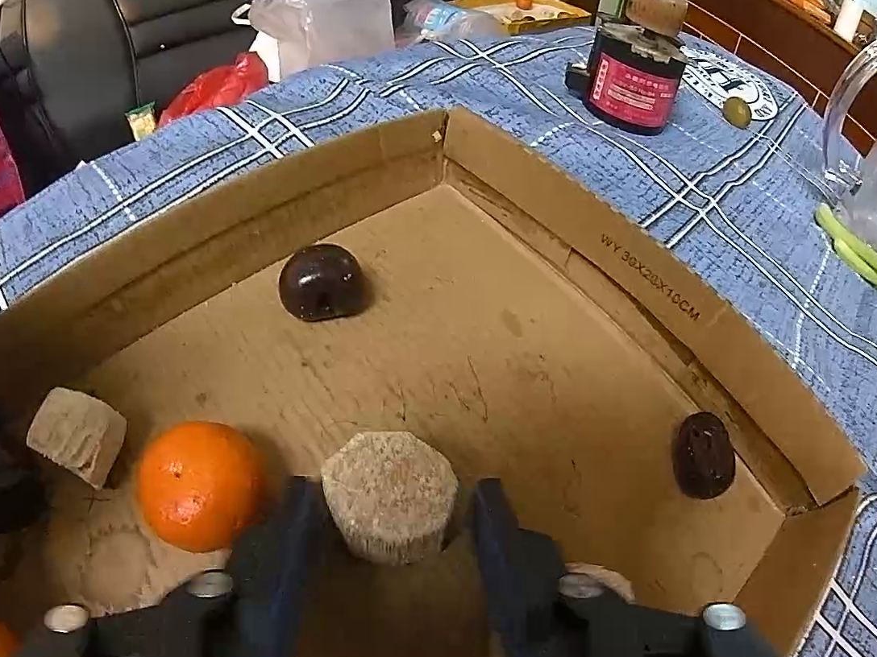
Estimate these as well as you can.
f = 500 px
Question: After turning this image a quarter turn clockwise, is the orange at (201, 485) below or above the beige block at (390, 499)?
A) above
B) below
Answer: A

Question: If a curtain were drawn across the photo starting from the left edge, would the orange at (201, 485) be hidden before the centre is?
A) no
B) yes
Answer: B

